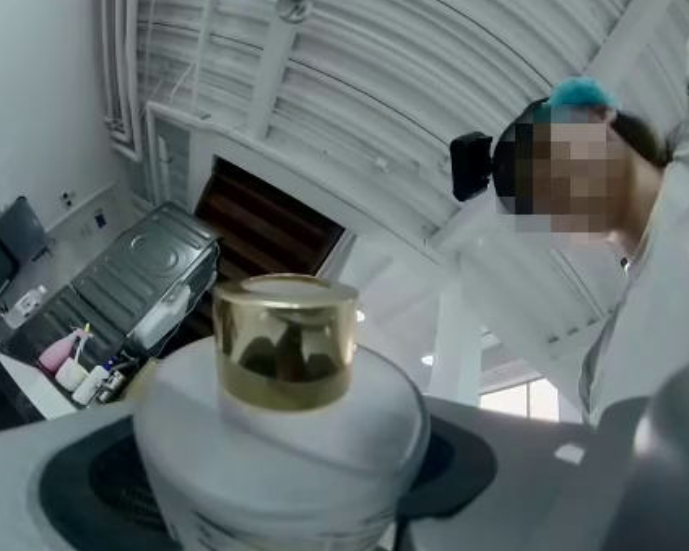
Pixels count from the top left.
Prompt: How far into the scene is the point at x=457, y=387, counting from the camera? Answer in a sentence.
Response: I'd say 1.4 m.

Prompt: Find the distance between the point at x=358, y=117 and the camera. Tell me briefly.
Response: Looks like 1.6 m.

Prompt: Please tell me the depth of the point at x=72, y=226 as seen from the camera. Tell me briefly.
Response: Close to 1.7 m.

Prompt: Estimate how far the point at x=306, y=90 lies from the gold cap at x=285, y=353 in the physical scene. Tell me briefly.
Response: Roughly 2.0 m in a straight line.

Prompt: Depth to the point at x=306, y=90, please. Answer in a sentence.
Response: Its depth is about 1.5 m.

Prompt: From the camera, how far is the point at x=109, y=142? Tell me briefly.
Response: Approximately 1.7 m.

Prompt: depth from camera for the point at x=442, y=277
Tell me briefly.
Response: Approximately 2.1 m.

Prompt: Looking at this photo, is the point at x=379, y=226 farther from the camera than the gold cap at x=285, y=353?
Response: Yes

